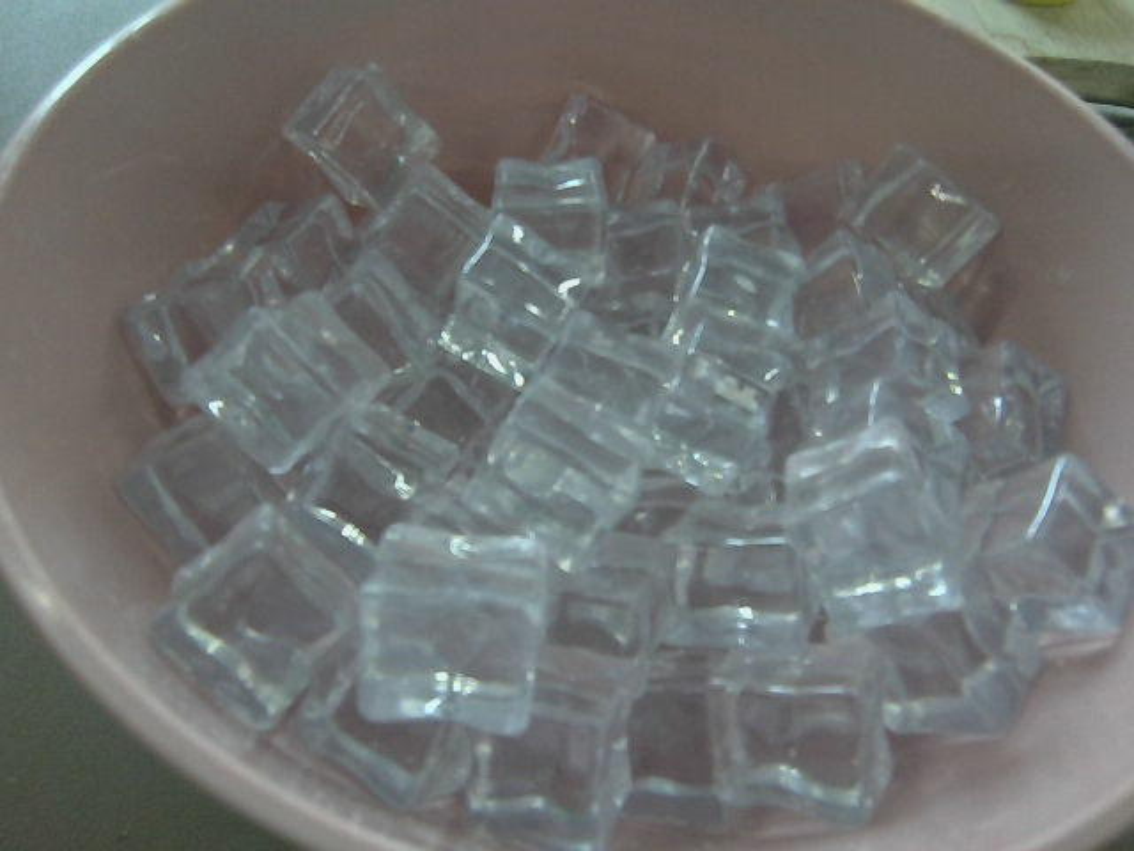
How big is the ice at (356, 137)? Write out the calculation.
Physical span ≈ 2.4 cm
Endpoints: (323, 170), (401, 95)
Span in the image = √((401 − 323)² + (170 − 95)²) = 108 px
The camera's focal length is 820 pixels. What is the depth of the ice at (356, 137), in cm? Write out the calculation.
Depth = focal length × physical span / span in the image = 820 × 2.4 / 108 = 18.2 cm
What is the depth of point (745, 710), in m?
0.13
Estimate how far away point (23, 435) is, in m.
0.11
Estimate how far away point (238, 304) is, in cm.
15.4
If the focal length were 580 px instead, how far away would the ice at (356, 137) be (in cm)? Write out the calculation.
Depth = focal length × physical span / span in the image = 580 × 2.4 / 108 = 12.9 cm
